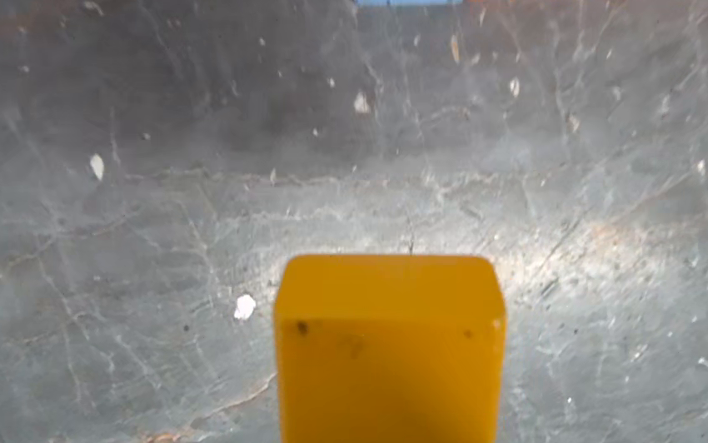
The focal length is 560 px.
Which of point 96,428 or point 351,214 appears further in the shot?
point 96,428

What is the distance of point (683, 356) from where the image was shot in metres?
0.199

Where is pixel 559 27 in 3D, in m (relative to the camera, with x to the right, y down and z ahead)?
(0.061, -0.054, 0.160)

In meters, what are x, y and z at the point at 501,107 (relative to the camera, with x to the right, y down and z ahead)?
(0.046, -0.033, 0.167)

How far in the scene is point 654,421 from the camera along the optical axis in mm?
208

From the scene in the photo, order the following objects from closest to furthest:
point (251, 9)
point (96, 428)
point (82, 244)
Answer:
point (251, 9)
point (82, 244)
point (96, 428)

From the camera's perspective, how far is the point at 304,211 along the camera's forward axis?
175 millimetres

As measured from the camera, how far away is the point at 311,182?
0.564 ft

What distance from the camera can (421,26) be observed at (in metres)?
0.158

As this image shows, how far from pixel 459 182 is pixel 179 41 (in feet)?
0.300

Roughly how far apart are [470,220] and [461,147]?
23 mm

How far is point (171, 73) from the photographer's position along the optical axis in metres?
0.160

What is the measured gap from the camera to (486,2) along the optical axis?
0.156 m

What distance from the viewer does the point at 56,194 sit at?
0.170 meters

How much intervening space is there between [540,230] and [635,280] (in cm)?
4.0

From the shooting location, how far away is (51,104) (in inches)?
6.34

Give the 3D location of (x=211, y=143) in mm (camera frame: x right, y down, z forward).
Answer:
(-42, -22, 167)

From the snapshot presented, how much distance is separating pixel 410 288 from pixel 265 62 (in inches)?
4.14

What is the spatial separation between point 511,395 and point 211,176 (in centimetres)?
12.5

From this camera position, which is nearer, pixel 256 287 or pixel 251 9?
pixel 251 9

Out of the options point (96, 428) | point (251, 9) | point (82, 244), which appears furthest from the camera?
point (96, 428)

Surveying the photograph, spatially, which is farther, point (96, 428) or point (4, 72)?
point (96, 428)
